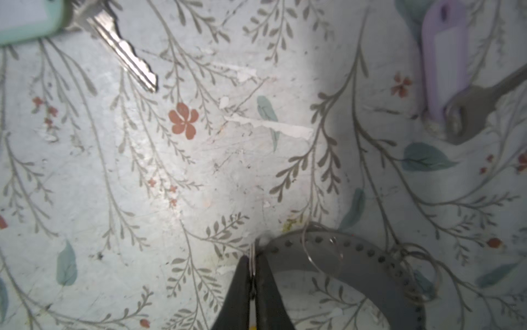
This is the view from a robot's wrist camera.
Follow the gripper's pointing line: does it get within 50 mm of the bare silvery key at (469,108)? (yes/no)
No.

The bare silvery key at (469,108) — how far ahead of the fingertips along the approach axis?
About 29 mm.

